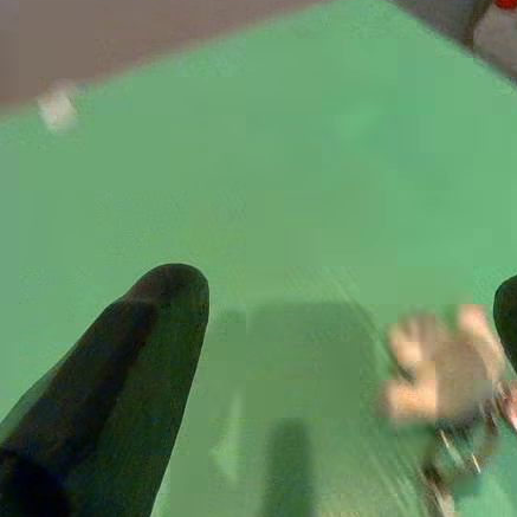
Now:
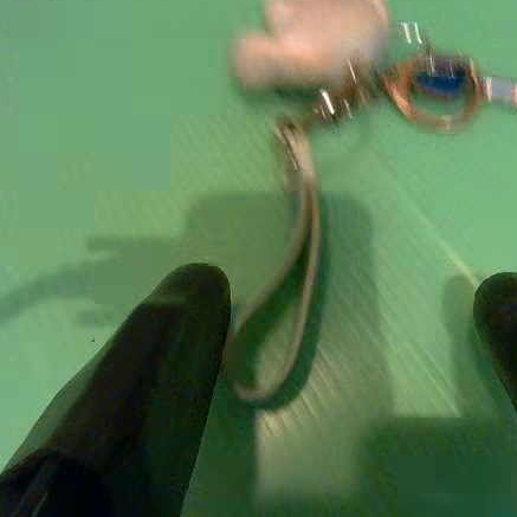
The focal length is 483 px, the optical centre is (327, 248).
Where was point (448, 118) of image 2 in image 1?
out of view
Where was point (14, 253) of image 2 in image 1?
out of view
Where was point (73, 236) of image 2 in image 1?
out of view
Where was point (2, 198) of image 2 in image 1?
[213, 502]
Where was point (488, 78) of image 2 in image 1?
out of view
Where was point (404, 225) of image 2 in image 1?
out of view
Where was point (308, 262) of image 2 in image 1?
out of view
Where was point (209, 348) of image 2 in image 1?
on the gripper
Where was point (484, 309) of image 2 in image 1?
on the gripper
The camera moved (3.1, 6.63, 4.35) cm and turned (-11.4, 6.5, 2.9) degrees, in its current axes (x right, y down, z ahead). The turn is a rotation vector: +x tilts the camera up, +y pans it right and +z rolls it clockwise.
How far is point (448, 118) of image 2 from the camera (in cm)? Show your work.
In image 1: out of view, so can't triangulate
Depth ≈ 13.2 cm
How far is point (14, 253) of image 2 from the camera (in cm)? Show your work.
In image 1: out of view, so can't triangulate
Depth ≈ 11.6 cm
